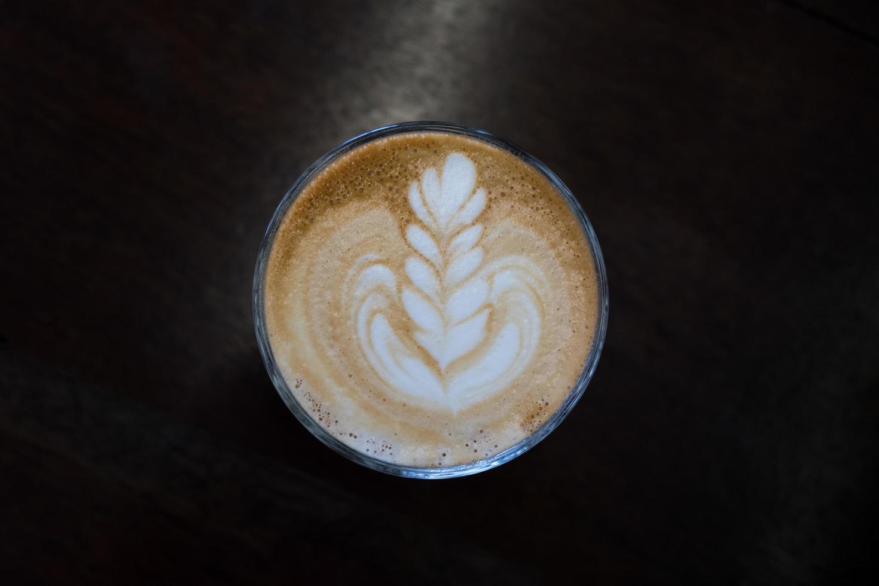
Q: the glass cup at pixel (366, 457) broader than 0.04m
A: Yes.
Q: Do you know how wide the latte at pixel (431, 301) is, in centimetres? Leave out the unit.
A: 8.0
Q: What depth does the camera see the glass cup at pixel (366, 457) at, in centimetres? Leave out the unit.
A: 18.4
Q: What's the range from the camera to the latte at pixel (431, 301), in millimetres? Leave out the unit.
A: 186
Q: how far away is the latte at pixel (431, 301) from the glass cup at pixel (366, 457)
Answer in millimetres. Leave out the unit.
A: 40
